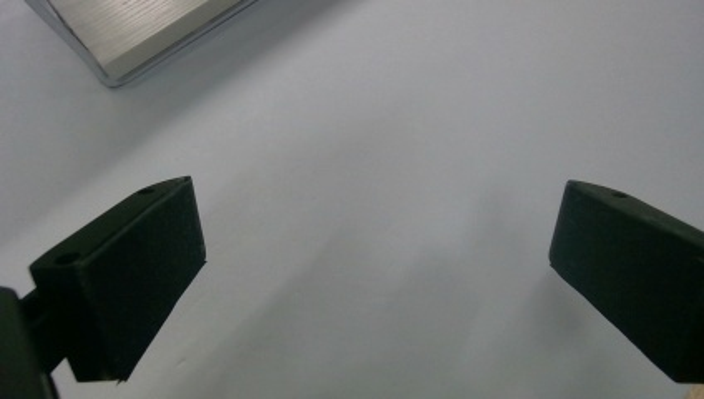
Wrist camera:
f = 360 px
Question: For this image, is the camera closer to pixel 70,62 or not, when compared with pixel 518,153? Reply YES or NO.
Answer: NO

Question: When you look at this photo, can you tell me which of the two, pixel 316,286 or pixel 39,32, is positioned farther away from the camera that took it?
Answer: Pixel 39,32

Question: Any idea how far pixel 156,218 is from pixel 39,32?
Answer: Around 23.7 cm

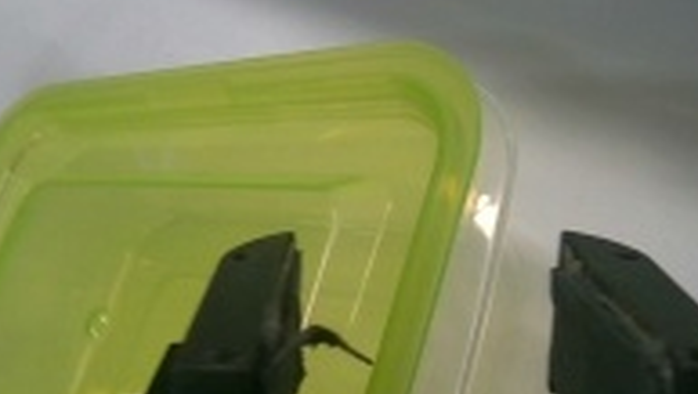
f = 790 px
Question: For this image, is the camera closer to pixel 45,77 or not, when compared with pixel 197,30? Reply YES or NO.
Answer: NO

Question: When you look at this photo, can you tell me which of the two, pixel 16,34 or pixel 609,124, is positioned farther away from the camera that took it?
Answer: Pixel 16,34

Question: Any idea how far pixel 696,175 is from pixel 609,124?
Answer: Around 2.2 cm

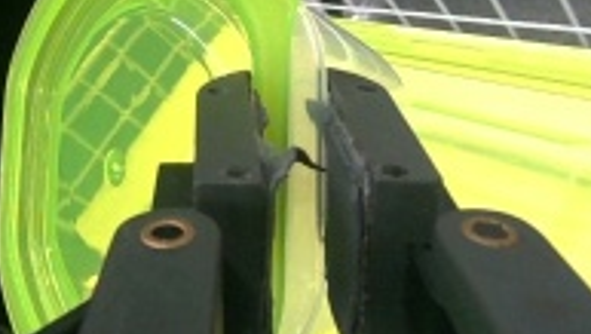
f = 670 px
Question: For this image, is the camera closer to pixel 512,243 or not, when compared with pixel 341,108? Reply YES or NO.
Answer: YES

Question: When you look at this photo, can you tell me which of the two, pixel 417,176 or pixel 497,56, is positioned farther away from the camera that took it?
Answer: Pixel 497,56

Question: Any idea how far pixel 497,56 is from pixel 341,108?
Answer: Around 10.4 cm

